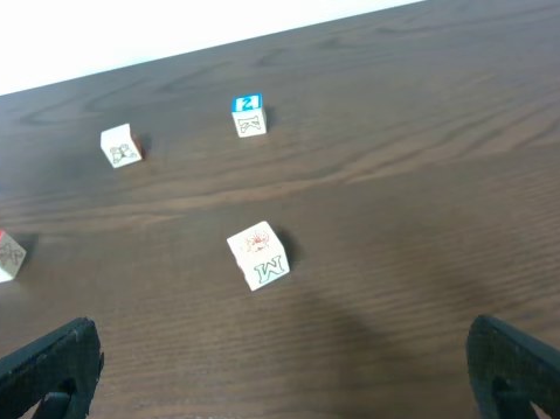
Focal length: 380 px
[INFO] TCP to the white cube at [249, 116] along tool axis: 30.4 centimeters
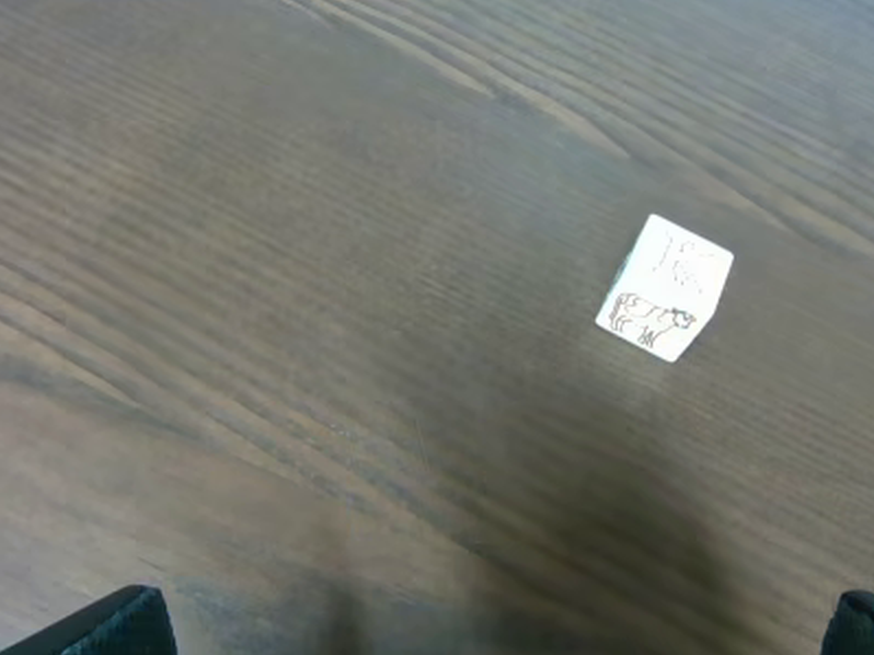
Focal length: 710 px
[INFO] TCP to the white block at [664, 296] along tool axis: 13.5 centimeters
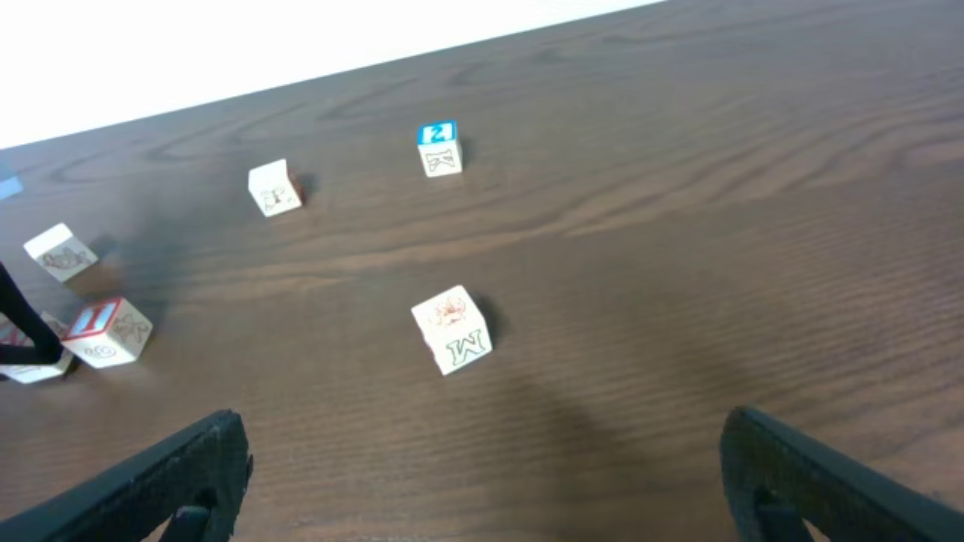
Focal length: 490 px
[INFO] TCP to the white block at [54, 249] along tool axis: 26.4 centimeters
